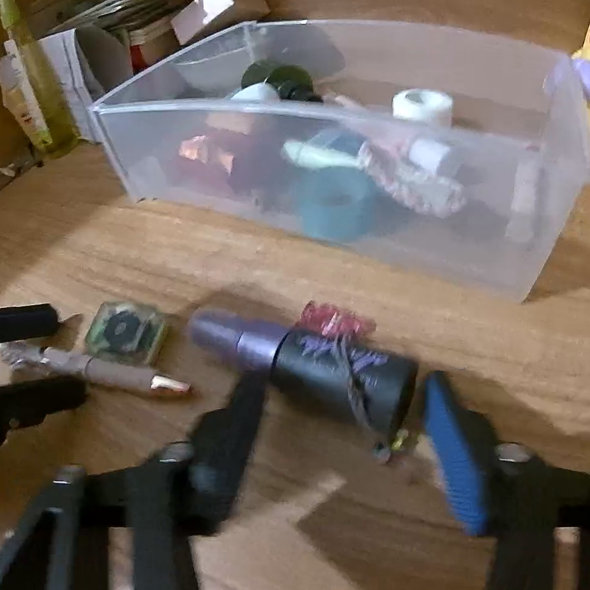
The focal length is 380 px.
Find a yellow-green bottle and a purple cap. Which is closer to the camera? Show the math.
Yellow-green bottle: at (55, 135), depth ≈ 30.2 cm
Purple cap: at (244, 343), depth ≈ 12.9 cm
Depths: 12.9 < 30.2
Closer to the camera: purple cap
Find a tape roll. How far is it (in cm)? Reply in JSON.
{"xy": [413, 104], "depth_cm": 21.9}
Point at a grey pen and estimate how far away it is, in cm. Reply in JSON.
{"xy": [68, 362], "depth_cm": 14.0}
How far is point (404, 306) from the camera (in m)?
0.159
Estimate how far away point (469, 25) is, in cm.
27.1
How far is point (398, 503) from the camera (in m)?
0.108
